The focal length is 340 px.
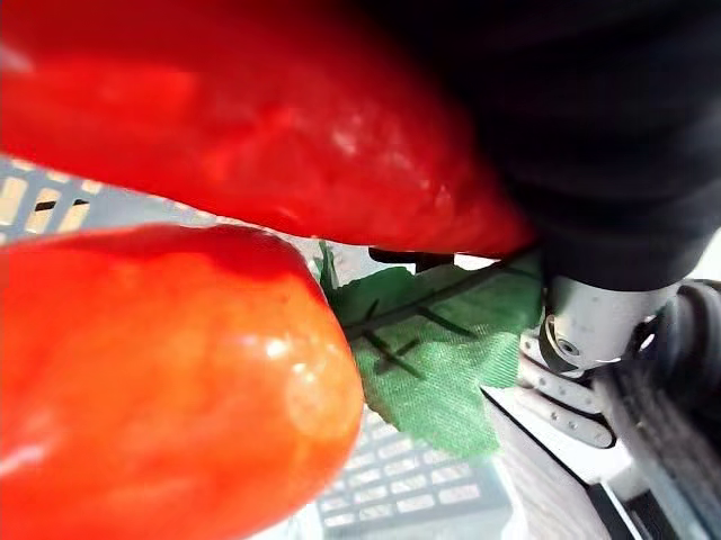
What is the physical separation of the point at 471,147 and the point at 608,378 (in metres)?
0.152

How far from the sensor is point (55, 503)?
46 millimetres

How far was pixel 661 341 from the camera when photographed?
146 mm

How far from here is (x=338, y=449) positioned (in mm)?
67

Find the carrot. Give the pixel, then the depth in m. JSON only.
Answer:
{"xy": [158, 383], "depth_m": 0.052}

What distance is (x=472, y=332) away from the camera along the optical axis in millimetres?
89

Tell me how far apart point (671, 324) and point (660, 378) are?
0.024 m

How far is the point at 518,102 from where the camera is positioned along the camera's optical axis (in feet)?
0.175

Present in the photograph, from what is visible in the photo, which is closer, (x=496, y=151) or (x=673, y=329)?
(x=496, y=151)

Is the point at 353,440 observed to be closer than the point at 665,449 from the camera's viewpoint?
Yes

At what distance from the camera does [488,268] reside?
8.6 cm

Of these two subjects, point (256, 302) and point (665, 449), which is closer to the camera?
point (256, 302)

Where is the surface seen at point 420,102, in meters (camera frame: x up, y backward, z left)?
(0.029, -0.055, -0.008)

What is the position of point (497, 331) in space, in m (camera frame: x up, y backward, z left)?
(-0.014, -0.089, -0.034)

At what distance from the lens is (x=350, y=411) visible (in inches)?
2.75

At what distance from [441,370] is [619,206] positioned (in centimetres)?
5.3

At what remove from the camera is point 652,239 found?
65mm

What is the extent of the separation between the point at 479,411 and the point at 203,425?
0.069 metres
